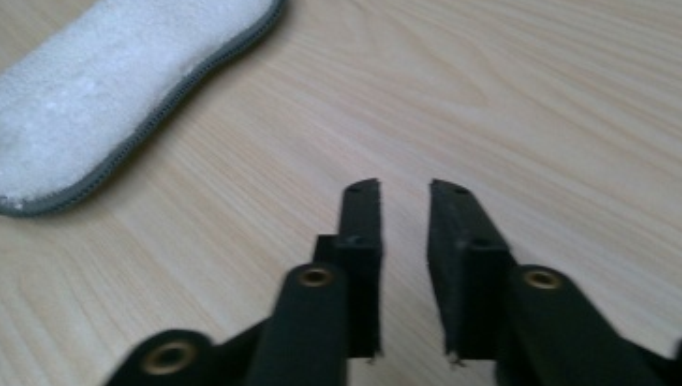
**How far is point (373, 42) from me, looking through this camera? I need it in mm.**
roughly 192mm

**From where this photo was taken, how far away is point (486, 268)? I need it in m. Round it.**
roughly 0.07m

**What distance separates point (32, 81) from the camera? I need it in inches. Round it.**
roughly 7in

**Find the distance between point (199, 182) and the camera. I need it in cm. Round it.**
roughly 17cm

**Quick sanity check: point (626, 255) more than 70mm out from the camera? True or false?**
true

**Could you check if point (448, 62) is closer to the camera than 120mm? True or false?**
false

